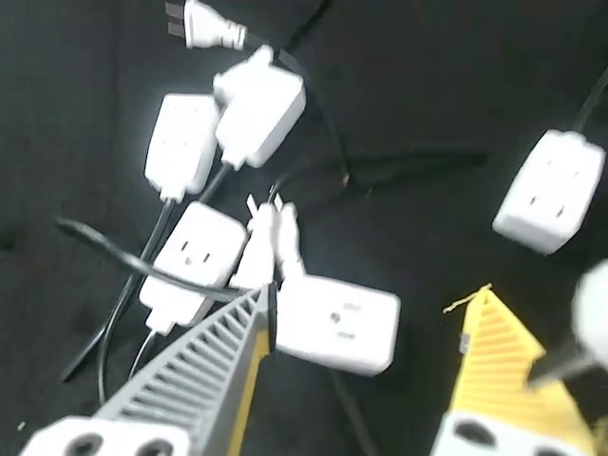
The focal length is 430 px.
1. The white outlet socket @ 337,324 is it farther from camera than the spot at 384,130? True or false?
False.
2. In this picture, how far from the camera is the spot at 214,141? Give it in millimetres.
In camera coordinates, the spot at 214,141 has a depth of 235 millimetres.
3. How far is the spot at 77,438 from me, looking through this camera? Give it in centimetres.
The distance from the camera to the spot at 77,438 is 7.1 centimetres.
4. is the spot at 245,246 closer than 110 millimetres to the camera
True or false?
False.
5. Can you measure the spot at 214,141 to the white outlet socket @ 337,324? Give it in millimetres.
Taking depth into account, the spot at 214,141 and the white outlet socket @ 337,324 are 120 millimetres apart.
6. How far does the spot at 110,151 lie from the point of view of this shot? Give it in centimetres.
In camera coordinates, the spot at 110,151 has a depth of 25.4 centimetres.
